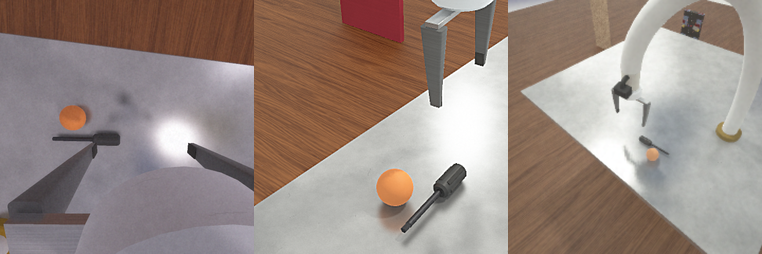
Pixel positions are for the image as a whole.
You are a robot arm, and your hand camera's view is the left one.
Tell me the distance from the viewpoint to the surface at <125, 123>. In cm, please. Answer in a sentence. Measured from the camera, the surface at <125, 123> is 26.0 centimeters away.
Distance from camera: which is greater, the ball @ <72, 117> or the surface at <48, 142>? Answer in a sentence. Comparing the surface at <48, 142> and the ball @ <72, 117>, the more distant object is the surface at <48, 142>.
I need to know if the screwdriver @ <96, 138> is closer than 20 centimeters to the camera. No.
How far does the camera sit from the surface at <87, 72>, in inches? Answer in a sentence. Measured from the camera, the surface at <87, 72> is 9.5 inches away.
